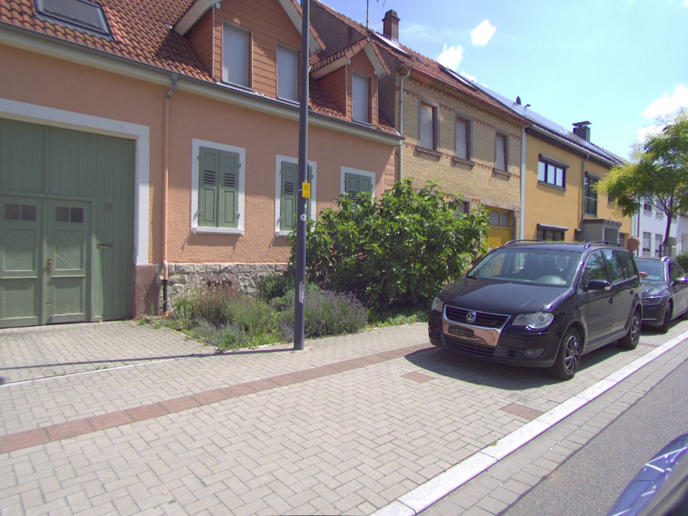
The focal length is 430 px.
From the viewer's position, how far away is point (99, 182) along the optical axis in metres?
7.73

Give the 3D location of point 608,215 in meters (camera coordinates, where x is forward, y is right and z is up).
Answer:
(26.07, 15.42, 2.40)

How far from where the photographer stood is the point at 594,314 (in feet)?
20.2

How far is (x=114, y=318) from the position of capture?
7.92m

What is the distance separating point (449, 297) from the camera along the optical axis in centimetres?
576

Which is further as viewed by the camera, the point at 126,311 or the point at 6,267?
the point at 126,311

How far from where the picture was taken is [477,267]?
666 cm

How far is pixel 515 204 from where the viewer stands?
18.3 meters

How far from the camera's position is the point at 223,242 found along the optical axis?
9.30 m

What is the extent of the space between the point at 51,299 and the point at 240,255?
375 centimetres

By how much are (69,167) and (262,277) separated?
4.45m

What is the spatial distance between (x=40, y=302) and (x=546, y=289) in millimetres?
7999

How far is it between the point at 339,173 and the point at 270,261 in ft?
10.5

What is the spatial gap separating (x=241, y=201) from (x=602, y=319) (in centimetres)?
712

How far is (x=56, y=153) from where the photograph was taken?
7.23 m

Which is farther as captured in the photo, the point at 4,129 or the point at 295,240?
the point at 295,240

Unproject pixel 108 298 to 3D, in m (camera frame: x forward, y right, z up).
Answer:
(7.84, -4.49, -0.74)

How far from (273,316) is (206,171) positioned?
375 cm

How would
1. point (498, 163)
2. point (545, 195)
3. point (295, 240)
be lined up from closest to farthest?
point (295, 240) < point (498, 163) < point (545, 195)

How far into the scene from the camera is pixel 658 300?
858cm

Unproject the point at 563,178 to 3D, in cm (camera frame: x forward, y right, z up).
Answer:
(2215, 1093, 386)

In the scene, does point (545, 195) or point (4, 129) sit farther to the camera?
point (545, 195)

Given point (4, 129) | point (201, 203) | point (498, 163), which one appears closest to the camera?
point (4, 129)
